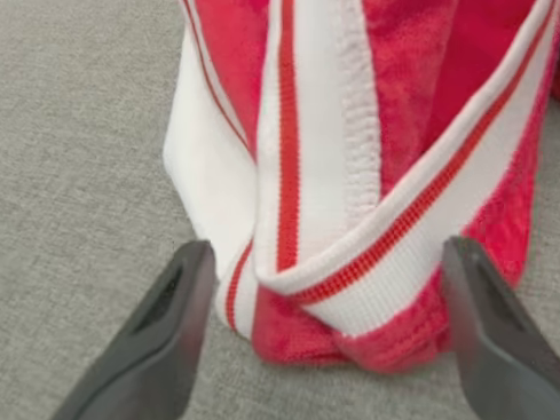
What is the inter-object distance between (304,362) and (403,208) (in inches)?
1.52

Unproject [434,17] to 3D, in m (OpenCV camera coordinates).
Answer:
(0.025, -0.031, 0.090)

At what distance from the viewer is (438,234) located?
3.89 inches

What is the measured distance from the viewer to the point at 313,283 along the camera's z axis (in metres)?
0.094

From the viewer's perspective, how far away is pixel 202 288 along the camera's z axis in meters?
0.097

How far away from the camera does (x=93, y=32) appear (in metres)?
0.233

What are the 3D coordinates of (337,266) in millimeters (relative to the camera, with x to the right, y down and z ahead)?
(9, 9, 92)

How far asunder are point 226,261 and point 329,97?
0.169 feet

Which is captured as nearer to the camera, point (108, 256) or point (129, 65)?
point (108, 256)

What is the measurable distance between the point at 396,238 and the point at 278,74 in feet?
0.110

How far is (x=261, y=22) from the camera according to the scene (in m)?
0.111

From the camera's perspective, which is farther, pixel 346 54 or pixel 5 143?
pixel 5 143

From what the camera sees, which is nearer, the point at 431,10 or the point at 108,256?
the point at 431,10

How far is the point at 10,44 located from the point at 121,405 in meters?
0.222

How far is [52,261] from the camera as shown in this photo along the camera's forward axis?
0.507 feet

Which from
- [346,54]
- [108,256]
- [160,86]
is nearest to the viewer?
[346,54]

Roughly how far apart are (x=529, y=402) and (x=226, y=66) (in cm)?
8.1

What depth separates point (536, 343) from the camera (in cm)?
7.6

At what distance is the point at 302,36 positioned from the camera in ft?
0.289

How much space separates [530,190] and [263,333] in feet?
0.201

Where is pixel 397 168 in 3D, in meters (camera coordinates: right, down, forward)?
(0.019, -0.007, 0.092)

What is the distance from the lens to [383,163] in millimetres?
91

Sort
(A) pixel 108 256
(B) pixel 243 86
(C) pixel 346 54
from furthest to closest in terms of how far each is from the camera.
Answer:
(A) pixel 108 256 → (B) pixel 243 86 → (C) pixel 346 54
